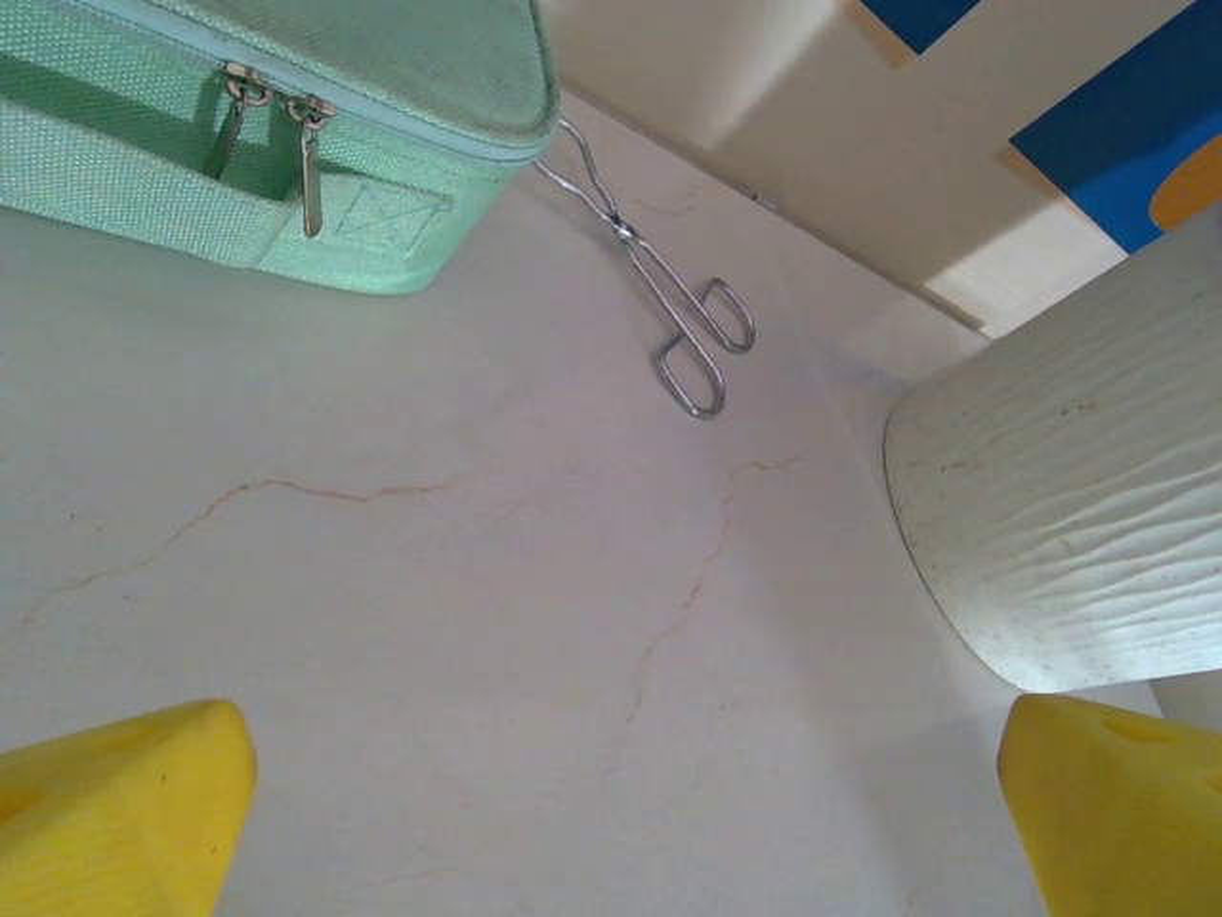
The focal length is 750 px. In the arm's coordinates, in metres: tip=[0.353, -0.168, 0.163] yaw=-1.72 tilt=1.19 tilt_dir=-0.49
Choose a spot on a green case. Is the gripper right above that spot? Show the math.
Green case: at (316, 142)
Spot straight below the gripper: (262, 860)
Offset right in the picture ≈ -0.051 m (measured in the arm's xy plane; from this camera angle, the point appears right of the landing spot)
Offset up in the picture ≈ 0.165 m
Picture right, in the arm's axes = (cos(yaw), sin(yaw)) = (cos(-1.72), sin(-1.72)) = (-0.149, -0.989)
Picture up, in the arm's axes = (-sin(yaw), cos(yaw)) = (0.989, -0.149)
Move = offset right * picture right + offset up * picture up = -0.051 * (-0.149, -0.989) + 0.165 * (0.989, -0.149) = (0.171, 0.026) m
Target = tip + move = (0.353, -0.168) + (0.171, 0.026) = (0.524, -0.142) m
Distance to move = sqrt(0.171^2 + 0.026^2) = 0.173 m
Lined up (within 0.02 m)? 0.173 >= 0.02, so no
